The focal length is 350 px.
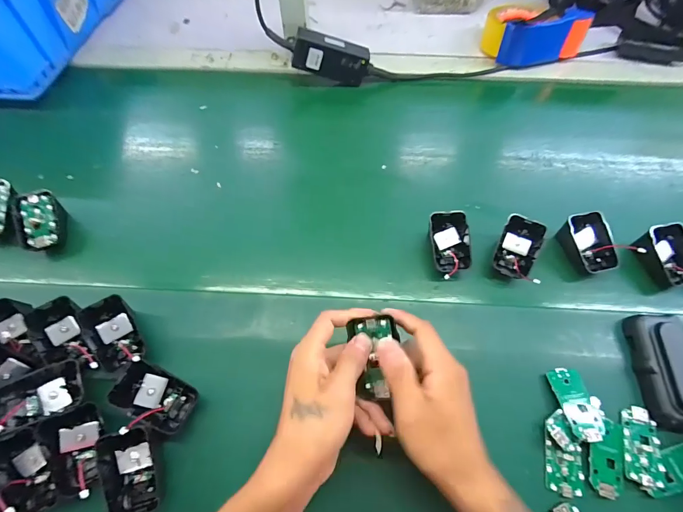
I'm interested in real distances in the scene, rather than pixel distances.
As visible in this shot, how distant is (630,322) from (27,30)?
87.9 centimetres

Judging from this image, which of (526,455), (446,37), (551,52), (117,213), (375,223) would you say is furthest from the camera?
(375,223)

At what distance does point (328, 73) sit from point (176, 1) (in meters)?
0.419

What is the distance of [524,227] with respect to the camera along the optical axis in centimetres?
40.2

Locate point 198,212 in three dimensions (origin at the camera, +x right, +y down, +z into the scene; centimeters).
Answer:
(-25.4, -7.7, 61.8)

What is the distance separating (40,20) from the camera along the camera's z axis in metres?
0.533

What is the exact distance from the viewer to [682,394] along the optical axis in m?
0.319

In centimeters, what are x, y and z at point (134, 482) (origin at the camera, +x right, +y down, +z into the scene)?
(-18.0, 19.8, 30.2)

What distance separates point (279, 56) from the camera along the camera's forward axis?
0.590 m

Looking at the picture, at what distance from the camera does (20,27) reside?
50.1 centimetres

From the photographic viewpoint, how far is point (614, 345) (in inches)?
14.35

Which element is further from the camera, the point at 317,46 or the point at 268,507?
the point at 317,46

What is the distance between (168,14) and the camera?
0.677 m

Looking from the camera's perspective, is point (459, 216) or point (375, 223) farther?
point (375, 223)

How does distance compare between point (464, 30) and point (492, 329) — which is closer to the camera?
point (492, 329)

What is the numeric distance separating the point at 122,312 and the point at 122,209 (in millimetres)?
233

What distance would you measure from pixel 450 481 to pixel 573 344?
0.712ft

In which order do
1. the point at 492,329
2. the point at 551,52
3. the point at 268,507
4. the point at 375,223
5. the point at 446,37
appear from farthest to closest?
1. the point at 375,223
2. the point at 446,37
3. the point at 551,52
4. the point at 492,329
5. the point at 268,507

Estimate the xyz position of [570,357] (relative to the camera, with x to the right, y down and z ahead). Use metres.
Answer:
(0.237, 0.105, 0.360)

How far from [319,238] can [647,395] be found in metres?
0.570

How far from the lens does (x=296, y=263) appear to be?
0.736m

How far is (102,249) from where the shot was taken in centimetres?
48.8

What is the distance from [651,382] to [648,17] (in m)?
0.728
